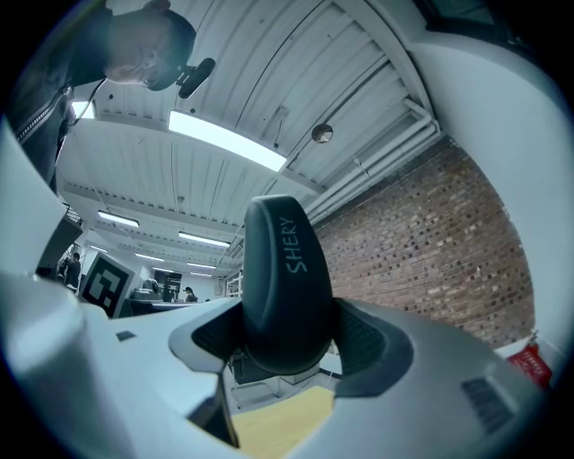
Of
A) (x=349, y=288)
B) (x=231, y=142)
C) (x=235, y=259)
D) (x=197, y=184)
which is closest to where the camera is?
(x=231, y=142)

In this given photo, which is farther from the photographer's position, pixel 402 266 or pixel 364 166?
pixel 364 166

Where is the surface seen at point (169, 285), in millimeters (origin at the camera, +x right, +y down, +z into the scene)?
(-4612, 2100, 4093)

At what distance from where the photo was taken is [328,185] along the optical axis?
2.09 meters

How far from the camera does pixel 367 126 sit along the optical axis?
47.79 inches

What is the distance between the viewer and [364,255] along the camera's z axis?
1.55m

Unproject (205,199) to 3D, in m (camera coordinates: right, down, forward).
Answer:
(-1.473, -0.582, 2.177)

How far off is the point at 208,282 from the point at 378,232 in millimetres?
5753

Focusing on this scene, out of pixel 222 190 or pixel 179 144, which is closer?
pixel 179 144

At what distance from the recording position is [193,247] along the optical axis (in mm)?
3782

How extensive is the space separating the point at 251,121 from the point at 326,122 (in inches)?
31.74

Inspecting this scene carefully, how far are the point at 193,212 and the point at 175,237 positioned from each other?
1.64m

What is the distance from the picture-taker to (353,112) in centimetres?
108.7

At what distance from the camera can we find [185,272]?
4.47 m

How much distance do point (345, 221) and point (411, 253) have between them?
971 mm

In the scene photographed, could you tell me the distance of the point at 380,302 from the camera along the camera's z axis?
123.5cm

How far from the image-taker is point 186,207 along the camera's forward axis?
2292mm

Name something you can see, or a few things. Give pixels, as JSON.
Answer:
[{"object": "case", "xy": [287, 269]}]
